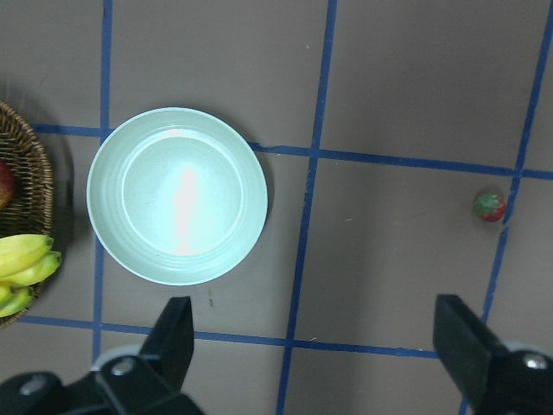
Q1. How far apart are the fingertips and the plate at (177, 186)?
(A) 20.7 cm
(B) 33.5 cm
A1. B

